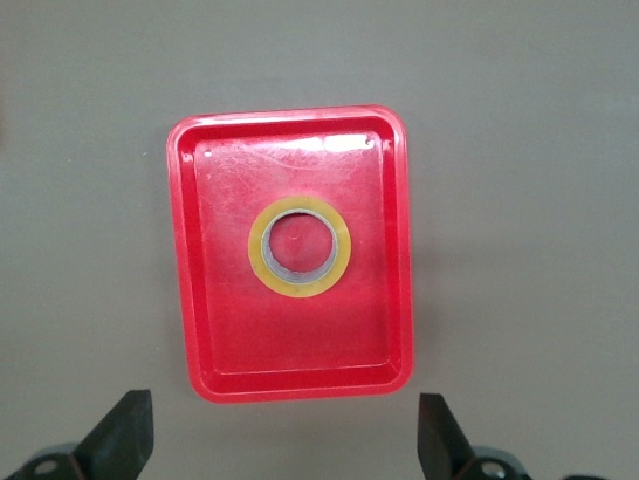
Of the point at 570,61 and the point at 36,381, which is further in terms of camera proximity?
the point at 36,381

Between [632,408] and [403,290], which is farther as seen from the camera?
[632,408]

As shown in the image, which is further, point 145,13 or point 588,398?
point 588,398

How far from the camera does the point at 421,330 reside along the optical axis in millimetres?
555

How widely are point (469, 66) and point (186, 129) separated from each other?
327mm

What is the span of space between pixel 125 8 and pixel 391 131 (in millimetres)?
329

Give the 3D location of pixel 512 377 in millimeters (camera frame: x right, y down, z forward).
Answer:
(241, 172, 563)

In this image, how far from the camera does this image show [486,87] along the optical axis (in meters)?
0.518

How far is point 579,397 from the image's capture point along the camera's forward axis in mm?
567

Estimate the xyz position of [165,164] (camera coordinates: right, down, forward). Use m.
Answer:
(-0.180, -0.088, 0.528)

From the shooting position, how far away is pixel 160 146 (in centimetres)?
52.6

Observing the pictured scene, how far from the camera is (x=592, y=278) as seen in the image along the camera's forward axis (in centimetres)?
54.7

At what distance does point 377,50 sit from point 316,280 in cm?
26.8

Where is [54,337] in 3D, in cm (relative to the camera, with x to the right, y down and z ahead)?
(-32.7, 12.1, 55.5)

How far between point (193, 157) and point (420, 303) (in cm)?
32.1

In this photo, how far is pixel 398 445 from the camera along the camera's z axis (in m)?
0.574

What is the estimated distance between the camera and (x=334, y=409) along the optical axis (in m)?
0.568

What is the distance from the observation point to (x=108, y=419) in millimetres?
129

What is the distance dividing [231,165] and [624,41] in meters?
0.473

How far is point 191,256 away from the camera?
0.520m

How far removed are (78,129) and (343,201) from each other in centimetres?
31.9
